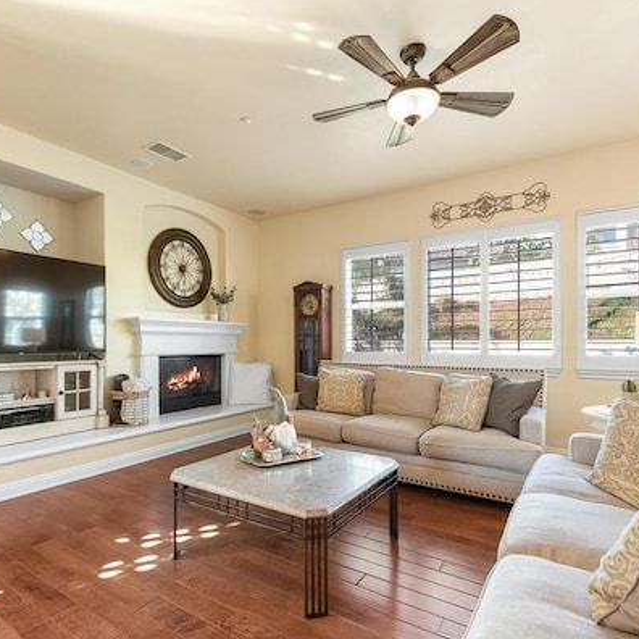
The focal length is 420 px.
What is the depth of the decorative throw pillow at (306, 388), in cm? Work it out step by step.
Endpoints: (307, 373), (305, 409)
Real span ~ 35.0 cm
Span in the image = sqrt((307 - 305)**2 + (409 - 373)**2) = 36 px
Depth = focal length * real span / span in the image = 420 * 35.0 / 36 = 408.3 cm
